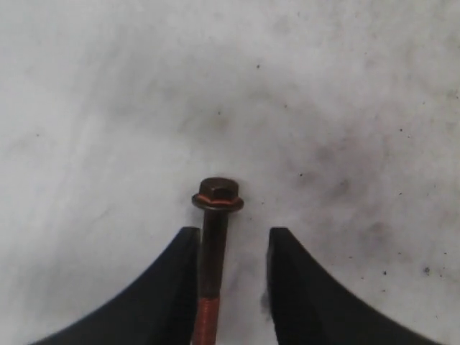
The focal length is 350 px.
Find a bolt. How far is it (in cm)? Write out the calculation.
Pixel: (216, 238)
Opposite edges: (217, 178), (217, 326)
Size in pixels = 326 - 178 = 148 px
Physical size ≈ 6.0 cm
Distance = focal length × physical size / size in pixels = 350 × 6.0 / 148 = 14.2 cm
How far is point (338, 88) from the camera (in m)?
0.144
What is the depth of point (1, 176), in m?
0.128
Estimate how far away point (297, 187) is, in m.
0.147
